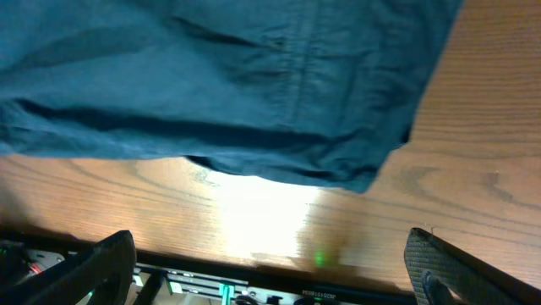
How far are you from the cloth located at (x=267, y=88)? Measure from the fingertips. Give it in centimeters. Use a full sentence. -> The gap between the jaw tips and the cloth is about 19.3 centimeters.
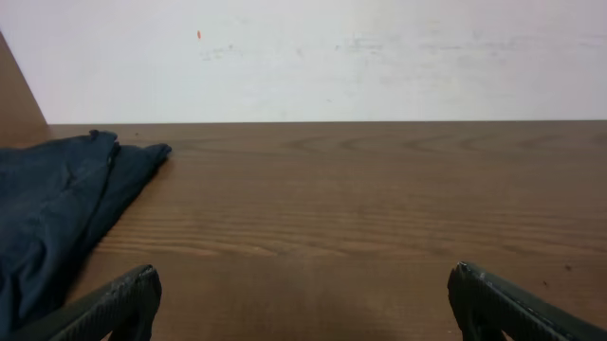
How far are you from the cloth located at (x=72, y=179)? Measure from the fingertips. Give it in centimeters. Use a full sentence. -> The gap between the jaw tips and the cloth is about 40.1 centimeters.
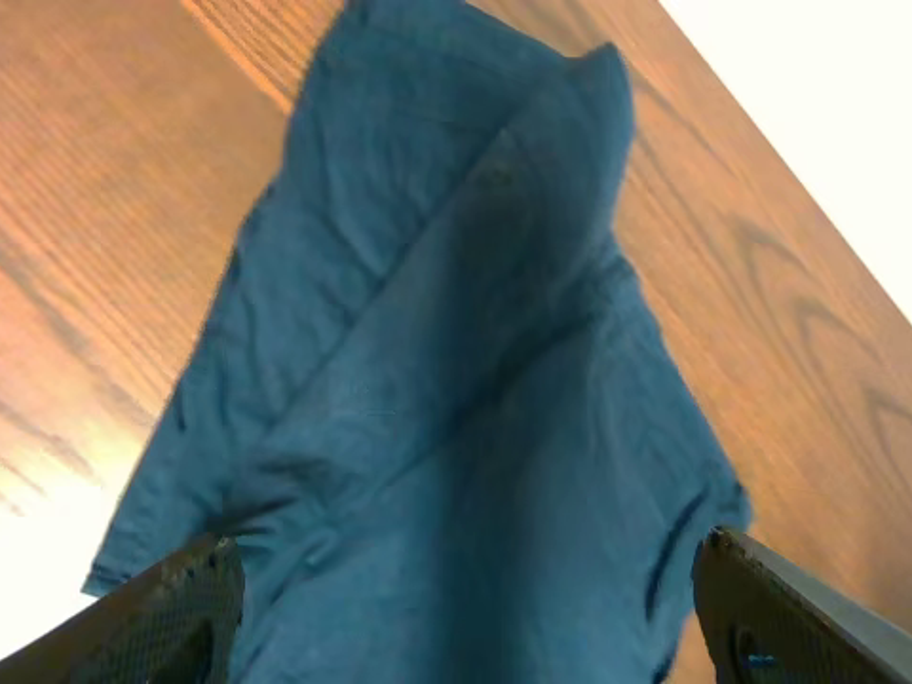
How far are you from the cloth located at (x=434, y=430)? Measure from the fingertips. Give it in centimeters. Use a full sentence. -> The gap between the jaw tips and the cloth is about 27.0 centimeters.
